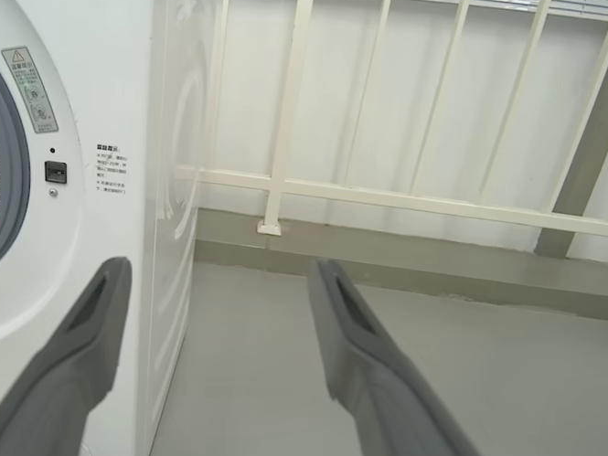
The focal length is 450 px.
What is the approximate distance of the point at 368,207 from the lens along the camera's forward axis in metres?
1.456

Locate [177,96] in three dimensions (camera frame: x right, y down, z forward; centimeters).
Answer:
(-13.9, -14.7, 47.7)

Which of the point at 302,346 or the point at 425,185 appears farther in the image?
the point at 425,185

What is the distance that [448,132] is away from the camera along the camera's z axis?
4.470 ft

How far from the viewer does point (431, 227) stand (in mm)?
1504

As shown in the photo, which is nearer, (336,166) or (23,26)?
(23,26)

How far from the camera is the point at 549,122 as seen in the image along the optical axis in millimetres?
1387

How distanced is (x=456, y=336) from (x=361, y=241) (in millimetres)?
373

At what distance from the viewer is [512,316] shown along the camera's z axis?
1285mm

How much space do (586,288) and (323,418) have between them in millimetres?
926

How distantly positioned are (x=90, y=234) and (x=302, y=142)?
97.0cm

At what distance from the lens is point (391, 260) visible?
4.359 feet

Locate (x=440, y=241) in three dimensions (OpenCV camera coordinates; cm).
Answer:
(40.9, 4.0, 151.4)

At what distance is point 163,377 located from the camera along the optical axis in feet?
2.167

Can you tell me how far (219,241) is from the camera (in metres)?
1.207

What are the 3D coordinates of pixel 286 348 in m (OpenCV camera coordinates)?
(-0.040, 0.252, 0.967)

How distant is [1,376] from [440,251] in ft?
4.043

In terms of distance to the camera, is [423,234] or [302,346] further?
[423,234]

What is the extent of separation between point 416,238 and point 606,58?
26.02 inches

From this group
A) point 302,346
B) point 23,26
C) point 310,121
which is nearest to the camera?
point 23,26

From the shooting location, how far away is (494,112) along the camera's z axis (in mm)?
1353

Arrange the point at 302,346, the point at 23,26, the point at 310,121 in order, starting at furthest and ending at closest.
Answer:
the point at 310,121 > the point at 302,346 > the point at 23,26

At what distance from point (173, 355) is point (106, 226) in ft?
1.356
